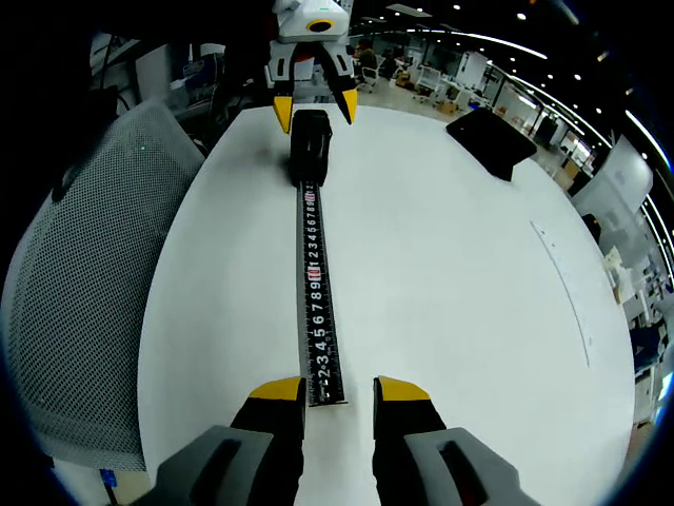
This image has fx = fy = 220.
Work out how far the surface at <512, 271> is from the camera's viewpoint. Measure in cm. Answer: 22.2 centimeters
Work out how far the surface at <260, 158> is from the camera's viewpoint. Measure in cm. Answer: 30.0 centimeters
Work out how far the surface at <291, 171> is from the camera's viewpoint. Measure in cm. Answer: 26.4 centimeters
